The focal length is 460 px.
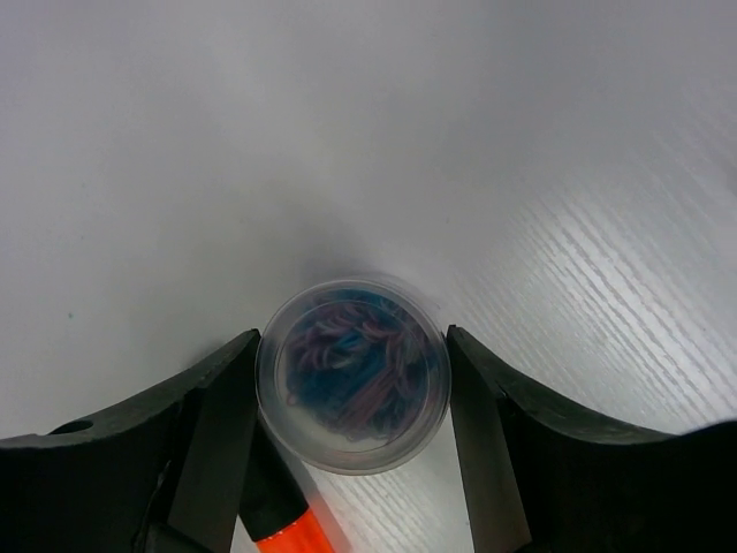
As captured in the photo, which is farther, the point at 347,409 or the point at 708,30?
the point at 708,30

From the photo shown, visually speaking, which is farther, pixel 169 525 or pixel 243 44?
pixel 243 44

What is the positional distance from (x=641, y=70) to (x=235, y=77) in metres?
0.157

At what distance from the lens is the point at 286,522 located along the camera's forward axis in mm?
178

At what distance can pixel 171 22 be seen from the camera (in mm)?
188

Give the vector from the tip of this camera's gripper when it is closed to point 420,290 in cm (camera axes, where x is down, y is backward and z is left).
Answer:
(-1.5, -3.2, -2.5)

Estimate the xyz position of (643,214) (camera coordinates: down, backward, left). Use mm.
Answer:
(-24, -169, -102)

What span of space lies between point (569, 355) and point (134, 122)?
0.203m

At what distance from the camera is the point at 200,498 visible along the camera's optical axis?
0.093m

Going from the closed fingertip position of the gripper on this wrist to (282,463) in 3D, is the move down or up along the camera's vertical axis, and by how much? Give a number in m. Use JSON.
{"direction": "down", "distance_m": 0.057}

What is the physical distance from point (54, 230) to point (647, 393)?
25.6 centimetres

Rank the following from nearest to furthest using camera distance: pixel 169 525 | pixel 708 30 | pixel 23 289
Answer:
1. pixel 169 525
2. pixel 708 30
3. pixel 23 289

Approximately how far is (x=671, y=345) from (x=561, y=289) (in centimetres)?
4.6

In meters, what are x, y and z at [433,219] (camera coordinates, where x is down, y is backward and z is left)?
(-0.024, -0.179, -0.025)

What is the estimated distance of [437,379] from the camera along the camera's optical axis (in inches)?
5.29

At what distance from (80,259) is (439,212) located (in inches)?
6.18

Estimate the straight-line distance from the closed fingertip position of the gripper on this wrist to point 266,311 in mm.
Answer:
56

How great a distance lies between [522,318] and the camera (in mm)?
177

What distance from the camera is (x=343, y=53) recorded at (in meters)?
0.180

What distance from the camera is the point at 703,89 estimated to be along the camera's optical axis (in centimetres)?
16.5

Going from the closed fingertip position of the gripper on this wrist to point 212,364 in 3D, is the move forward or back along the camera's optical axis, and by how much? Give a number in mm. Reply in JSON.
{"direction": "back", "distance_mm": 39}

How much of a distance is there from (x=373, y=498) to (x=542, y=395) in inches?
4.88

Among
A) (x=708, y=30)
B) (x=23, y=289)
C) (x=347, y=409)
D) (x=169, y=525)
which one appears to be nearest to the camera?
(x=169, y=525)

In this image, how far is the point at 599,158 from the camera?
17.0 centimetres

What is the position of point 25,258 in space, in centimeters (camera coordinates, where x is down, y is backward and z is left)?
(-0.9, -20.1, 15.4)

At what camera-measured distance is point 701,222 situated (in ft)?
0.548

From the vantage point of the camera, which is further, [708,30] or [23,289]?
[23,289]
